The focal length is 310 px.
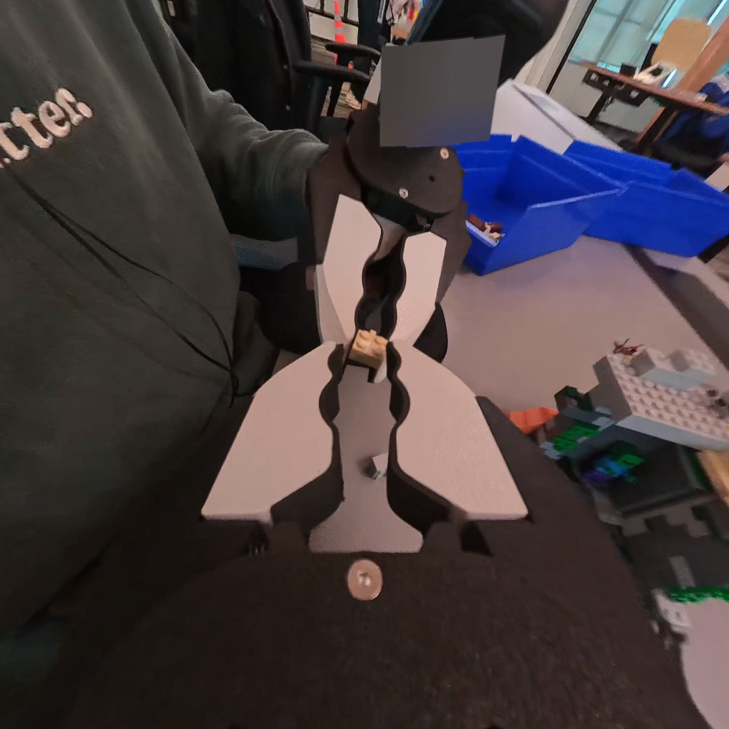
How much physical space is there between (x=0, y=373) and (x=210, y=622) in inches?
5.08

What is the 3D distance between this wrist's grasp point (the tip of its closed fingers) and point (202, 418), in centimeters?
11.0

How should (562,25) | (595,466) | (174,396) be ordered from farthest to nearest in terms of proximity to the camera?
(562,25) → (595,466) → (174,396)

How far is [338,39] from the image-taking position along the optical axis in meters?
3.99

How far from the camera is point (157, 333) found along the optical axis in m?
0.17

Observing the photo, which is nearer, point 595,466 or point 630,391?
point 630,391

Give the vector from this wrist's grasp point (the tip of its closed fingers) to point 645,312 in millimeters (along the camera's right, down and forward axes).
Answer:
(416, -68, 308)

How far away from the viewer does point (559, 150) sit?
29.26 inches

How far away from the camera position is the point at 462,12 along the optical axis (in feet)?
0.36

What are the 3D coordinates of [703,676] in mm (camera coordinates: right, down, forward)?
(206, 189, 186)

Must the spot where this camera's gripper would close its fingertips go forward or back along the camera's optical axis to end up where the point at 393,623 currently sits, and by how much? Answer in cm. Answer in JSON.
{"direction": "back", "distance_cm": 9.9}

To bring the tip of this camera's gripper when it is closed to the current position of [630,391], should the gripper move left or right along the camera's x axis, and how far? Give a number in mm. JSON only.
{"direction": "right", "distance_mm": 162}

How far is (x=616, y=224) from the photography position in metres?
0.57

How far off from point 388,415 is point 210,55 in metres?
1.27

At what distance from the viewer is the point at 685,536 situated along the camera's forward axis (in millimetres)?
187

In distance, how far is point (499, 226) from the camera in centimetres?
50.3

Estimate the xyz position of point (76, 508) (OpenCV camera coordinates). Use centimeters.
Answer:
(-11.8, 5.9, 12.5)

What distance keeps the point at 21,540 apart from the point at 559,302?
523 millimetres

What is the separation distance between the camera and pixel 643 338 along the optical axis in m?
0.41

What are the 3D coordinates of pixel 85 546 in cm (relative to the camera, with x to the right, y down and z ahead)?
(-11.5, 7.5, 12.6)

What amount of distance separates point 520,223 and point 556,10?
10.65 inches

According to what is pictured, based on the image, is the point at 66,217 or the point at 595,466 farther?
the point at 595,466

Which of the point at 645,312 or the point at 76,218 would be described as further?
the point at 645,312

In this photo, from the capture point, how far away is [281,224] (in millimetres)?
293

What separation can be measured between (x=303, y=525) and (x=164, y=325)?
0.501 ft

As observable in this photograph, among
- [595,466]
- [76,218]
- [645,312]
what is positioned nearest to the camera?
[76,218]

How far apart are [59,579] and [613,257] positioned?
0.77 metres
